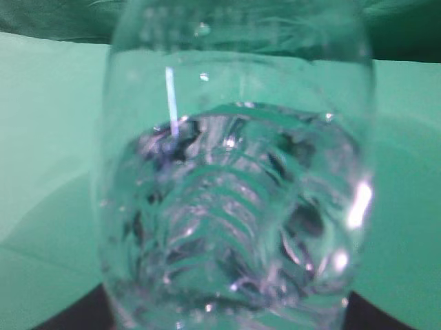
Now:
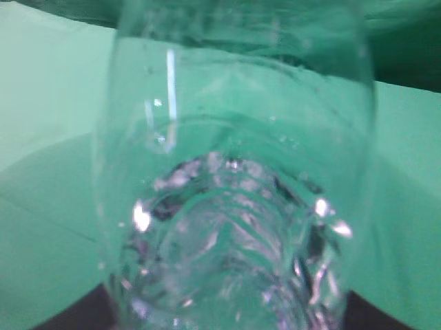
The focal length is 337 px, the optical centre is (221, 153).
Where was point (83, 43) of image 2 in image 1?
[76, 63]
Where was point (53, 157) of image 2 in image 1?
[74, 195]
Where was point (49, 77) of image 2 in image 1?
[47, 103]
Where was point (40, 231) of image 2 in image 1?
[81, 291]
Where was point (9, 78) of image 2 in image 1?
[1, 110]
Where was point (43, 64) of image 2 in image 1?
[36, 91]
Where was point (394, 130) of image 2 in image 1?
out of view
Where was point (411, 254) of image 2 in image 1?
out of view
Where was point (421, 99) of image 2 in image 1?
out of view
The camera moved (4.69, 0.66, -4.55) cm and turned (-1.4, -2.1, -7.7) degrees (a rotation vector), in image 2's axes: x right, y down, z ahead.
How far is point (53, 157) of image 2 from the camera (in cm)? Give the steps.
Match in image 1: (74, 195)
Lens distortion: small
Corrected for the turn = (74, 195) rotated by (1.4, 2.1, 7.7) degrees = (85, 167)
Shift in x = 85 - 53 = 32 px
Pixels from centre = 85 - 221 = -136 px
Depth = (focal length × move right - pixels from centre × move ahead) / shift = (337 × 4.69 - (-136) × (-4.55)) / 32 = (1580.53 - 618.8) / 32 = 961.73 / 32 = 30.1 cm
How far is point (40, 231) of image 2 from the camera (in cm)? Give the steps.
Match in image 1: (81, 291)
Lens distortion: small
Corrected for the turn = (81, 291) rotated by (1.4, 2.1, 7.7) degrees = (80, 261)
Shift in x = 80 - 40 = 40 px
Pixels from centre = 80 - 221 = -141 px
Depth = (focal length × move right - pixels from centre × move ahead) / shift = (337 × 4.69 - (-141) × (-4.55)) / 40 = (1580.53 - 641.55) / 40 = 938.98 / 40 = 23.5 cm
